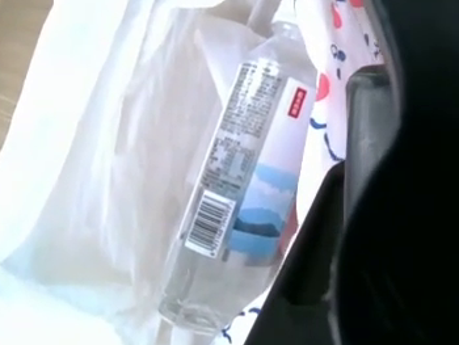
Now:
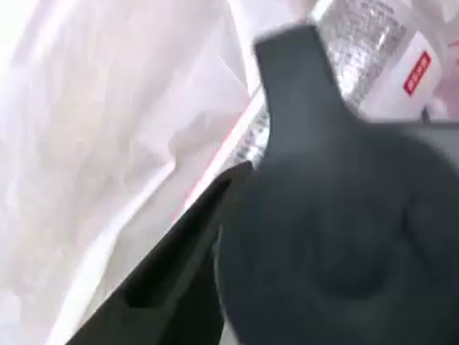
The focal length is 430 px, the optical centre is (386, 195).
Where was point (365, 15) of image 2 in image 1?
[247, 78]
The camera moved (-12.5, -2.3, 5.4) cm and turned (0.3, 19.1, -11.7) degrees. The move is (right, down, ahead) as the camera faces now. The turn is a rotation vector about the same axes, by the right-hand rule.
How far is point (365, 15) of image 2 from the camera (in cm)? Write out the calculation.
Match in image 1: (247, 78)
Lens distortion: small
With the camera's turn undone = (247, 78) rotated by (-0.3, -19.1, 11.7) degrees = (98, 13)
Disparity in x = 98 - 365 = -267 px
Pixels from centre = 98 - 386 = -288 px
Depth = (focal length · move right - pixels from centre · move ahead) / disparity = (430 · (-12.5) - (-288) · 5.4) / (-267) = (-5375 - (-1555.2)) / (-267) = -3819.8 / (-267) = 14.3 cm
